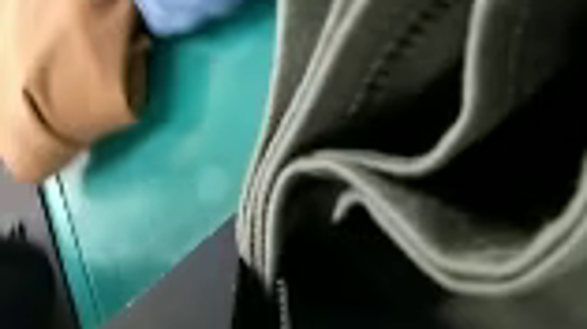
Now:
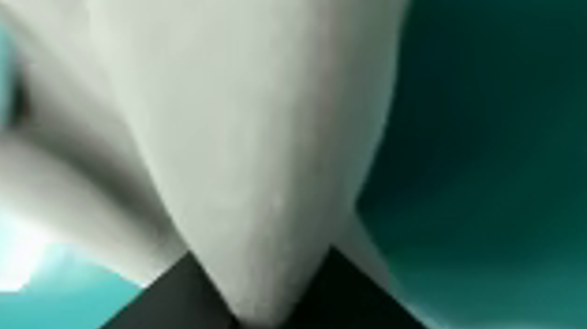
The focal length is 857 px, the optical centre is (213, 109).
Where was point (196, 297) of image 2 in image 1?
on the gripper
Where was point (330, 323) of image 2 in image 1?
on the gripper
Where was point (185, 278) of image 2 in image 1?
on the gripper
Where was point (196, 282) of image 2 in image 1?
on the gripper
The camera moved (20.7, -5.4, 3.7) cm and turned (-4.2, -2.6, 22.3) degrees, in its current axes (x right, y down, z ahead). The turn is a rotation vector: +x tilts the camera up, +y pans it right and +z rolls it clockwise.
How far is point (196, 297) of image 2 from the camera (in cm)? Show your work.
Same point in image 1: it moves with the camera, so can't triangulate
Depth ≈ 12.8 cm
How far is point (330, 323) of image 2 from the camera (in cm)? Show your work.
Same point in image 1: it moves with the camera, so can't triangulate
Depth ≈ 12.3 cm
